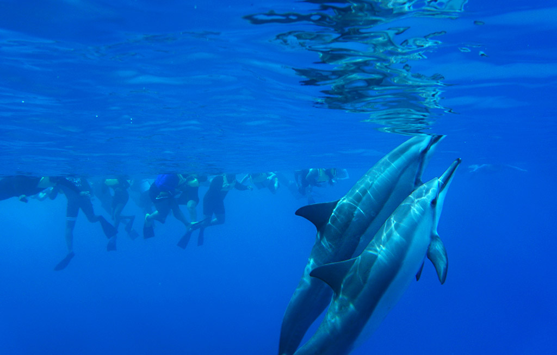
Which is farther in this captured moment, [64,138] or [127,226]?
[127,226]

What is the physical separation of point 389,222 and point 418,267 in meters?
0.47

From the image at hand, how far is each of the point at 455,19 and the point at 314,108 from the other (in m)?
6.05

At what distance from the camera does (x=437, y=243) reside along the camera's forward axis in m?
2.72

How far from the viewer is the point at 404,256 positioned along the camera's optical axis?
2518 mm

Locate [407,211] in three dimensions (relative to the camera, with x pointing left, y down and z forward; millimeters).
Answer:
(-1204, 321, 2713)

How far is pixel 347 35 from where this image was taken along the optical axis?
632 centimetres

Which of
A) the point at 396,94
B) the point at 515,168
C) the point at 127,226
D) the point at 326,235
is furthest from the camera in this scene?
the point at 515,168

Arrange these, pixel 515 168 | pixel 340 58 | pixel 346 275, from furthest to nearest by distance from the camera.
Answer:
pixel 515 168 > pixel 340 58 > pixel 346 275

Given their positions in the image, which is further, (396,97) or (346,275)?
(396,97)

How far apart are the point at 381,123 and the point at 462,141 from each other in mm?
8566

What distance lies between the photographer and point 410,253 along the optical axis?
2.53 meters

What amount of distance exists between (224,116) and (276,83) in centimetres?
364

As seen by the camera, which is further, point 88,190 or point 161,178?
point 88,190

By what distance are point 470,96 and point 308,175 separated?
941 centimetres

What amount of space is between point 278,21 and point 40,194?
2397cm

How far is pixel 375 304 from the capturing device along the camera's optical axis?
2541 mm

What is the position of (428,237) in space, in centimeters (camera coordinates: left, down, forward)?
(-134, 54, 259)

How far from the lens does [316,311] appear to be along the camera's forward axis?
11.8 ft

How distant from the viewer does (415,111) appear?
39.7 feet

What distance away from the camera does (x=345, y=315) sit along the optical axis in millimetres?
2650

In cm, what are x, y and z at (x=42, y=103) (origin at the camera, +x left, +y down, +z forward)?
(771, -244, 948)

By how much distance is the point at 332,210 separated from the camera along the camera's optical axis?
352 centimetres
